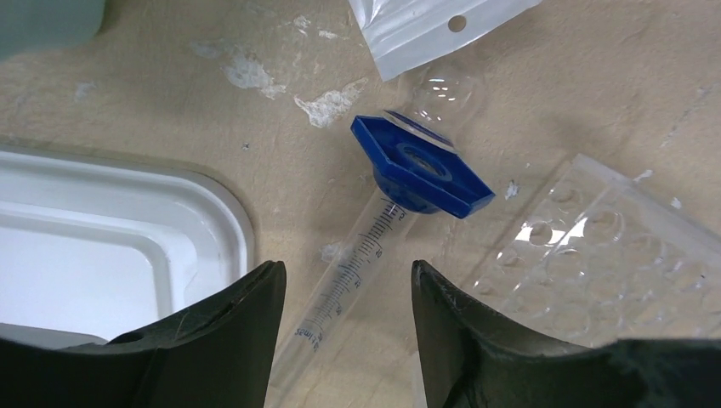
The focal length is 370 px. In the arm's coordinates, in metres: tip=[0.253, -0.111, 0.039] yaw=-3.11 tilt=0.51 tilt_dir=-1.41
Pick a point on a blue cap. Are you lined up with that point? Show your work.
Blue cap: at (424, 176)
Going straight down, the gripper lands at: (353, 241)
Gap right in the picture ≈ 0.027 m
Gap up in the picture ≈ 0.043 m
Picture right, in the arm's axes = (cos(yaw), sin(yaw)) = (cos(-3.11), sin(-3.11)) = (-1.000, -0.032)
Picture up, in the arm's axes = (-sin(yaw), cos(yaw)) = (0.032, -1.000)
Move = gap right · picture right + gap up · picture up = 0.027 · (-1.000, -0.032) + 0.043 · (0.032, -1.000) = (-0.026, -0.044) m
New position = tip + move = (0.253, -0.111) + (-0.026, -0.044) = (0.227, -0.155) m
Distance to move = √((-0.026)² + (-0.044)²) = 0.051 m
Lined up (within 0.02 m)? 0.051 ≥ 0.02, so no
